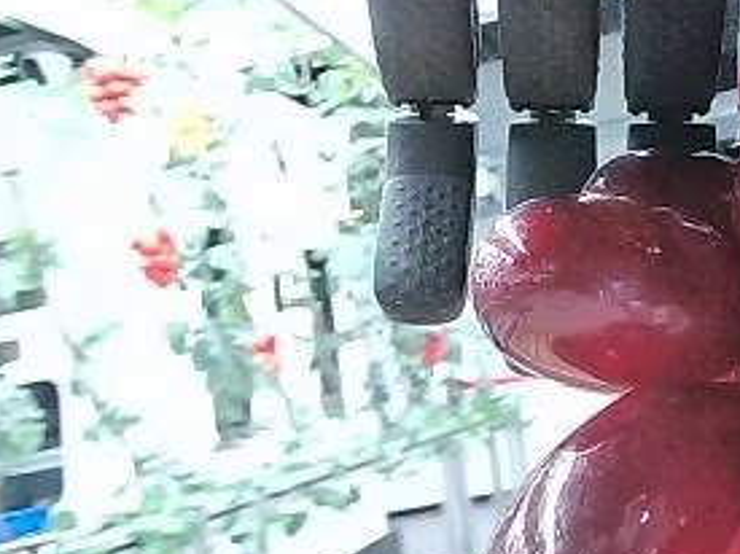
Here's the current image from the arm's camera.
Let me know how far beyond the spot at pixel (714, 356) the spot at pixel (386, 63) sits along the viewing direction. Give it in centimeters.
5.3 cm
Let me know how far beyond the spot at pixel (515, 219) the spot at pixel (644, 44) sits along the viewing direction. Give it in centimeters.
2.1 cm
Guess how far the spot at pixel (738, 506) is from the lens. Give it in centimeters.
7.5 cm
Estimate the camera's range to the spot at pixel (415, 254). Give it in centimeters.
13.2 cm
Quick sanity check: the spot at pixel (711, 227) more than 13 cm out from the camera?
nope
